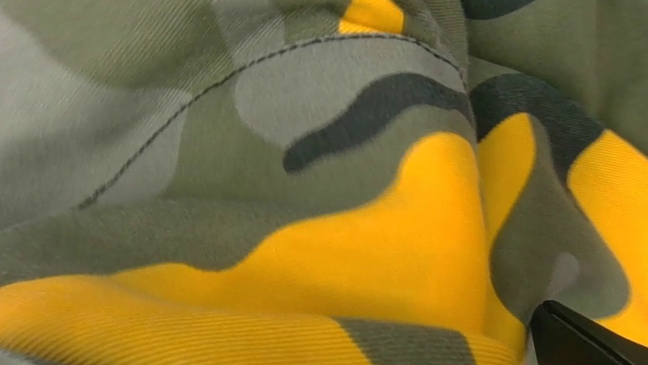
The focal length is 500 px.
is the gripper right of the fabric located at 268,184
yes
